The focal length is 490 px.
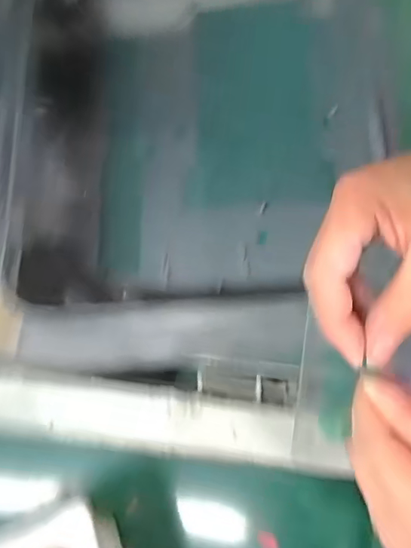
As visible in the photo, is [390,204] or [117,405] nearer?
[390,204]

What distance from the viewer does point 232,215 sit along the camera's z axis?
516 mm

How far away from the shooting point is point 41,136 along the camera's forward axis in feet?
1.68

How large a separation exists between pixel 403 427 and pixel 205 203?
360mm

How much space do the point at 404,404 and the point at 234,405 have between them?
0.879 ft

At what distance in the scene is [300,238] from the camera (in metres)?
0.49

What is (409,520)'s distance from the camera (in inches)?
7.15

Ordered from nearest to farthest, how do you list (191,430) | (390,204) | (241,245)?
(390,204), (191,430), (241,245)

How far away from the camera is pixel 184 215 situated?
0.52 m

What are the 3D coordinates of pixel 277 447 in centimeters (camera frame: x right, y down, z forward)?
(6.5, 15.0, 43.9)

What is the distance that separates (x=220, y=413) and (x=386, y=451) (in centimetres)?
27.0

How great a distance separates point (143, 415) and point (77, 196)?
0.23 meters

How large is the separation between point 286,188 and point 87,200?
0.21m

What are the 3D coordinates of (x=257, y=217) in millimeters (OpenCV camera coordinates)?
(56, -62, 512)

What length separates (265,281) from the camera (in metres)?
0.47

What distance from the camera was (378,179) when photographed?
19.1 cm

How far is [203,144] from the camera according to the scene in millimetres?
538

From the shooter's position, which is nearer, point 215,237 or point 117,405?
point 117,405

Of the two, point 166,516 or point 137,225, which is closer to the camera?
point 166,516

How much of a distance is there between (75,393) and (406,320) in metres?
0.35

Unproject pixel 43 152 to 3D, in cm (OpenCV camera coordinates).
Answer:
(-16.7, -12.9, 51.4)

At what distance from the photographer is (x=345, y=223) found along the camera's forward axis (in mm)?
195

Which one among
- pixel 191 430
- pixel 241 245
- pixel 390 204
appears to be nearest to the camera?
pixel 390 204
